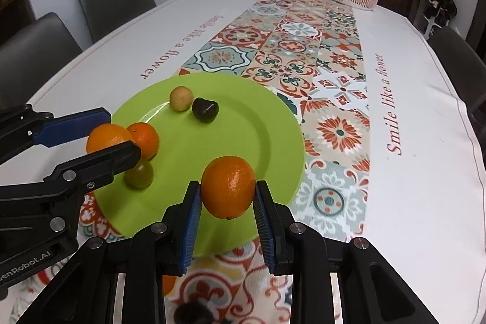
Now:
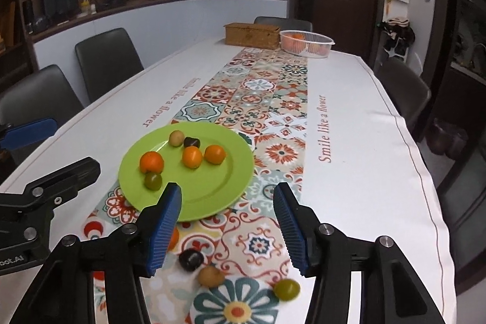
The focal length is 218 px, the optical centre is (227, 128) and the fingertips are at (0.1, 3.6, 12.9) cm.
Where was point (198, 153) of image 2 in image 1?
[214, 126]
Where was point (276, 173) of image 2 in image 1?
[334, 168]
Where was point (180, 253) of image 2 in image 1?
[178, 302]
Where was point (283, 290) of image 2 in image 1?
out of view
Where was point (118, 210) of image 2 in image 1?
[91, 215]
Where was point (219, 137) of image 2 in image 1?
[248, 100]
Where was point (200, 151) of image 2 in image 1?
[219, 123]
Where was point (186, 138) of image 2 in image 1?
[197, 100]
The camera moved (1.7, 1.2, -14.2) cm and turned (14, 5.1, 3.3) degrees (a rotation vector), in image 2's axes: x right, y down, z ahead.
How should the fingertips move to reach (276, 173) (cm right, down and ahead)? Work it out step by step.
Same point in image 1: (334, 168)
Lens distortion: too large to triangulate
Estimated depth ~ 34.0 cm
Right of the camera ~ 7.9 cm
Down from the camera ~ 7.3 cm
Offset = (right, down, depth) - fingertips = (7.9, 7.3, 34.0) - (0.1, 3.6, 12.9) = (7.8, 3.7, 21.1) cm
Would closing now pinch that exact spot? no
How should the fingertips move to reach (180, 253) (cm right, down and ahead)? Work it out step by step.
Same point in image 1: (178, 302)
Lens distortion: too large to triangulate
Estimated depth ~ 21.6 cm
Right of the camera ~ -5.4 cm
Down from the camera ~ 14.3 cm
Offset = (right, down, depth) - fingertips = (-5.4, 14.3, 21.6) - (0.1, 3.6, 12.9) = (-5.5, 10.7, 8.7) cm
Would closing now pinch that exact spot? no
